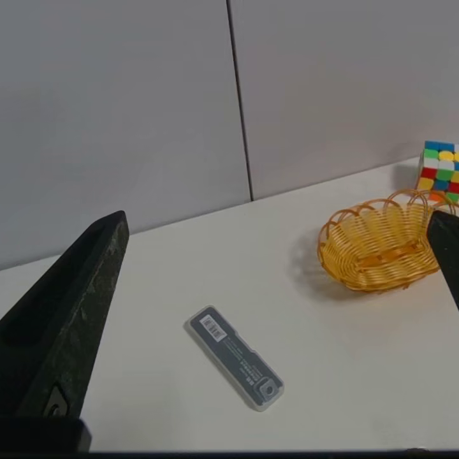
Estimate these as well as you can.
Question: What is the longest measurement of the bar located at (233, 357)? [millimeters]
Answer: It's 126 millimeters long.

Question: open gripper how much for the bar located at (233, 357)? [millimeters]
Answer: 36 millimeters or so.

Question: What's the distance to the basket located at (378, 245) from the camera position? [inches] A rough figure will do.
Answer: I'd say 19 inches.

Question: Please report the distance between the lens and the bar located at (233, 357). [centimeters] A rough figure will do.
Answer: Somewhere near 42 centimeters.

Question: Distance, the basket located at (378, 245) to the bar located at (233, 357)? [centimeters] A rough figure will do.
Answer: I'd say 21 centimeters.

